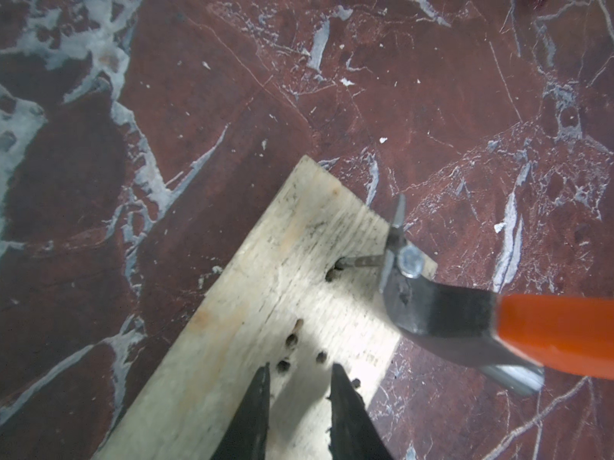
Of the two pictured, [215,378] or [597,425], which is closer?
[215,378]

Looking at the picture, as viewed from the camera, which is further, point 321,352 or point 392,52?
point 392,52

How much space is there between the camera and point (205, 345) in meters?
0.093

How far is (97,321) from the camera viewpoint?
119 millimetres

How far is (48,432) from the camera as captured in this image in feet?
0.366

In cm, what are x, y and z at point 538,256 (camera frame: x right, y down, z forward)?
(16.6, 1.8, 19.1)

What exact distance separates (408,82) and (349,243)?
126 millimetres

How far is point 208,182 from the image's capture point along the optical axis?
0.448ft

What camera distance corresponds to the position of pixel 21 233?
11.4 centimetres

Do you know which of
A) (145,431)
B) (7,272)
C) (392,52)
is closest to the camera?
(145,431)

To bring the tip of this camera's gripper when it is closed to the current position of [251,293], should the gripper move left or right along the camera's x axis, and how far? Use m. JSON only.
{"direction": "left", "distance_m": 0.018}

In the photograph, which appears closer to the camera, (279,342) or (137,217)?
(279,342)

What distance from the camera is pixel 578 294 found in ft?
0.648

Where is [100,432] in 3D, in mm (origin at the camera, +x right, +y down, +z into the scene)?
(-95, 88, 116)

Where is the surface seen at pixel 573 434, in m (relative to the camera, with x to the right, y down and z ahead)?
(0.185, 0.134, 0.186)

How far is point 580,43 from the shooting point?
0.219 meters

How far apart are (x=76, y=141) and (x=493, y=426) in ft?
0.936

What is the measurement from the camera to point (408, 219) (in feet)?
0.545

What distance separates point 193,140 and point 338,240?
0.303 ft

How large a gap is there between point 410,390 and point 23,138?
0.238m

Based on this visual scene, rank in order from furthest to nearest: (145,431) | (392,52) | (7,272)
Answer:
(392,52) → (7,272) → (145,431)

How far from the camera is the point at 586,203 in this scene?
20.7cm

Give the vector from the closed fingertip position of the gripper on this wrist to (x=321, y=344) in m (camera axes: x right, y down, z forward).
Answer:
(0.009, -0.007, 0.010)

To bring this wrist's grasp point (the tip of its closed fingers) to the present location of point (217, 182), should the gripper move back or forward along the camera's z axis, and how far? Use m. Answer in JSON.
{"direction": "forward", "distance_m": 0.043}

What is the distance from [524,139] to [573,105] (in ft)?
0.202

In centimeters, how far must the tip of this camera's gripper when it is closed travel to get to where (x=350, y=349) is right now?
2.5
